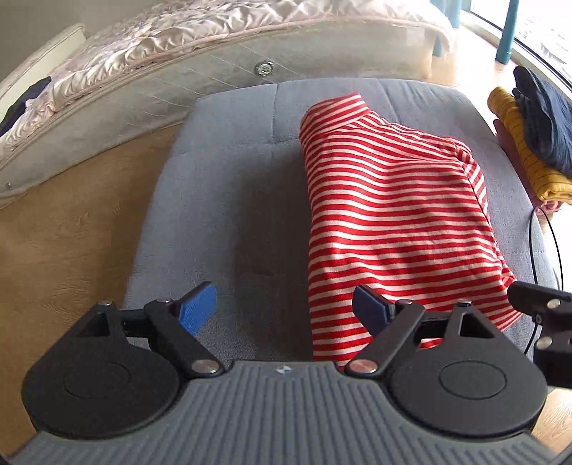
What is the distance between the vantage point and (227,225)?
0.319m

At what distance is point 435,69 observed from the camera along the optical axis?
0.638 metres

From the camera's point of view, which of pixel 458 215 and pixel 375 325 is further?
pixel 458 215

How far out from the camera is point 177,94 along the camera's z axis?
56.9cm

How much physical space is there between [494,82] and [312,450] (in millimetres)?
1026

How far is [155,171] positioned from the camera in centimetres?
55.6

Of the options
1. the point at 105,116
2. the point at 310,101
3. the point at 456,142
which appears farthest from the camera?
the point at 105,116

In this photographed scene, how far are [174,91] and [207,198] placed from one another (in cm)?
40.4

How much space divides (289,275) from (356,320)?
0.097 meters

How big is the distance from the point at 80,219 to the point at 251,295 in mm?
573

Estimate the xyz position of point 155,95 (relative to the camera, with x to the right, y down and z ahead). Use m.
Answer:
(-0.336, -0.323, 0.553)

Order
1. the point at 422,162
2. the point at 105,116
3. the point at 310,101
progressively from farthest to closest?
the point at 105,116 → the point at 310,101 → the point at 422,162

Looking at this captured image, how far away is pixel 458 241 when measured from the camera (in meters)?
0.206

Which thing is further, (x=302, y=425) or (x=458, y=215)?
(x=458, y=215)

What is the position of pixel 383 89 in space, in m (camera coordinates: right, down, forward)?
(0.167, -0.242, 0.415)

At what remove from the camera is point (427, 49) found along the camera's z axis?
501 millimetres

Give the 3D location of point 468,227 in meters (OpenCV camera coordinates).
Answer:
(0.166, 0.003, 0.210)

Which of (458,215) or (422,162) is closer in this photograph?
(458,215)

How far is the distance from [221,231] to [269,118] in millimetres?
204

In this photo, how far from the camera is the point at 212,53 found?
49.2 cm

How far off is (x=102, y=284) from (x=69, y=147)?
50.4cm

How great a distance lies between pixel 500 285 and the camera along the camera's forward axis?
170mm

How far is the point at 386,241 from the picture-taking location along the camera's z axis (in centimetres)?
22.7
